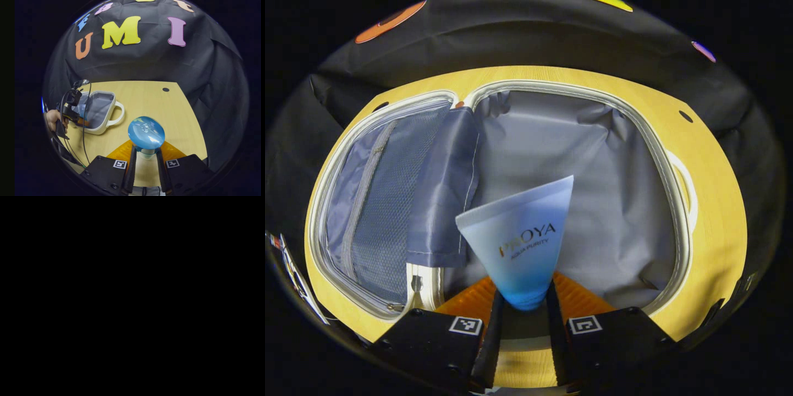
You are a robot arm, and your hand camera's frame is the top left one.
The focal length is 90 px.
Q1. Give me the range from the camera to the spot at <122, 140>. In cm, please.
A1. 33.9 centimetres

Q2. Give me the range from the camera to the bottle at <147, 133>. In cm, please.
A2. 7.7 centimetres

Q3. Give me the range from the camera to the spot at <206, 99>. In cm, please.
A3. 70.9 centimetres

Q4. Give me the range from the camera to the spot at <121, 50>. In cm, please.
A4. 58.4 centimetres

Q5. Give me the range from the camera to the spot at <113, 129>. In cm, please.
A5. 39.4 centimetres

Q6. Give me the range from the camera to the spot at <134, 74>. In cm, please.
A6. 71.3 centimetres

